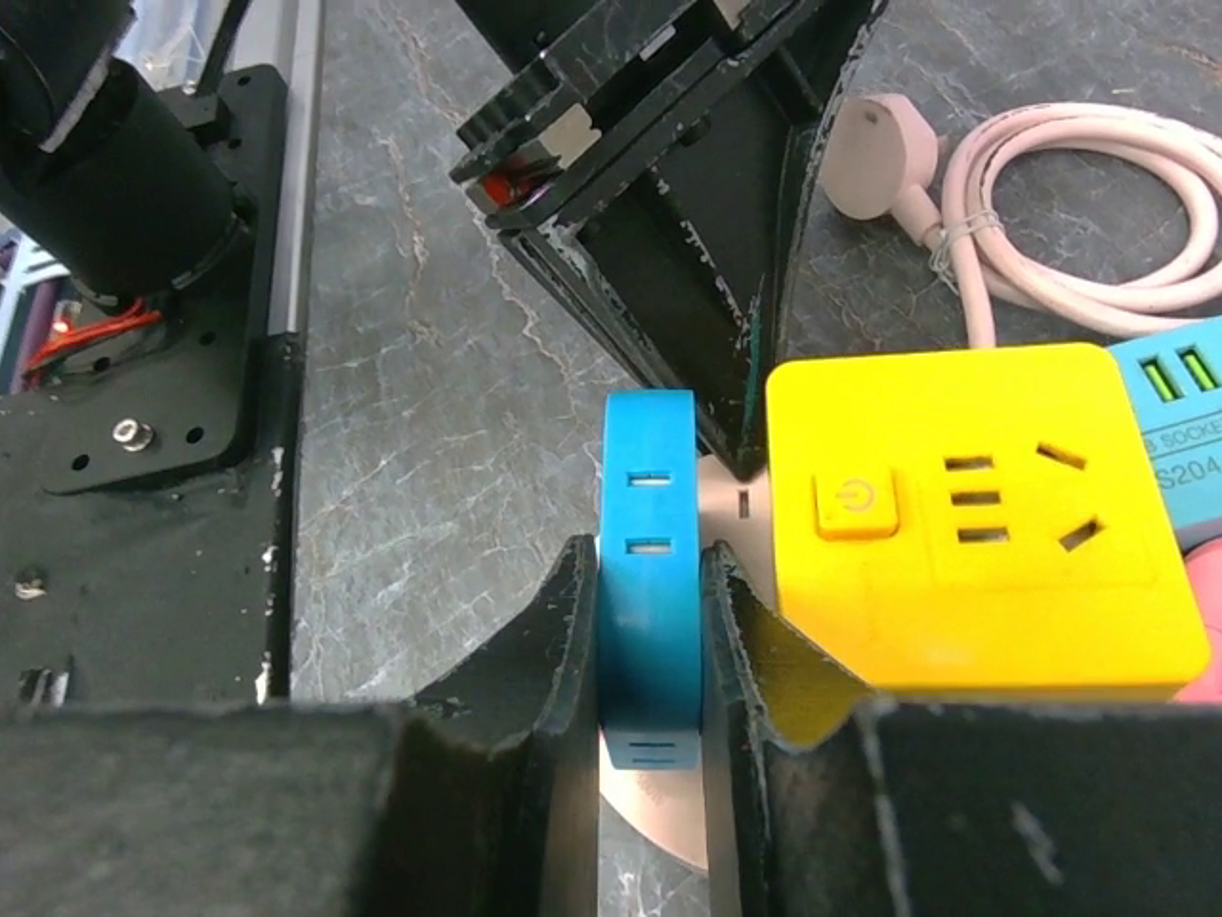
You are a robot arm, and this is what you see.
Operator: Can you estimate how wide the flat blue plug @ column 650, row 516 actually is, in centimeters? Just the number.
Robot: 1.5
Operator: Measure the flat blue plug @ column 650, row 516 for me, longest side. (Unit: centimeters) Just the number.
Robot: 6.2
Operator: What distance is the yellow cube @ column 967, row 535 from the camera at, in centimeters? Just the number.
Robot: 12.5
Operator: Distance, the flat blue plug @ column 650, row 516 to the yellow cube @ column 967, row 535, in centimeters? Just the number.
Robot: 4.9
